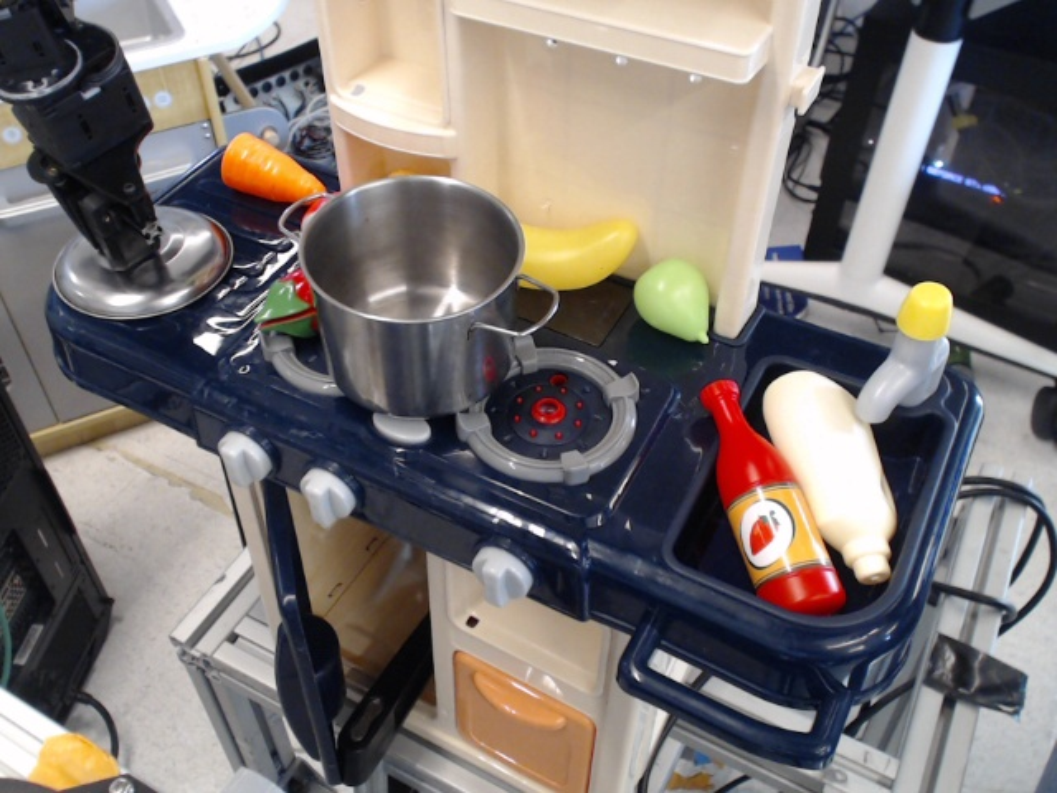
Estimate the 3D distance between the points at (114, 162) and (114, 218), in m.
0.027
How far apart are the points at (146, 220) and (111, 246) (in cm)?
3.3
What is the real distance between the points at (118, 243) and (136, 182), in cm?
4.3
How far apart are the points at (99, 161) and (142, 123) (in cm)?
2.8
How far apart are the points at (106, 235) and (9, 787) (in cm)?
29.1
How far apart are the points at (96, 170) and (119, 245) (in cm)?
4.0
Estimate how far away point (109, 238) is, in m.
0.485
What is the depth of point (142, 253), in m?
0.515
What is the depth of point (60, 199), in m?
0.505
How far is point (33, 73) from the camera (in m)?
0.430
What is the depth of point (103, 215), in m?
0.473
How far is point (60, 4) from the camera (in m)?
0.418
